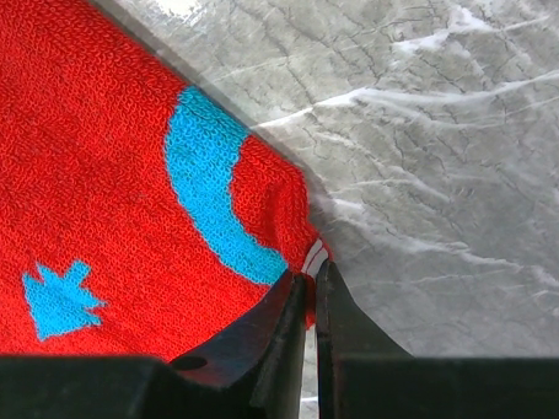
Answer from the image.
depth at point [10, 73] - 13.1 cm
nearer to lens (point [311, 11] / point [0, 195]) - point [311, 11]
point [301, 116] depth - 12.7 cm
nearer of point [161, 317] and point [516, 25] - point [516, 25]
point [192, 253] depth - 14.9 cm
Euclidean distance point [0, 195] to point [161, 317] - 6.0 cm
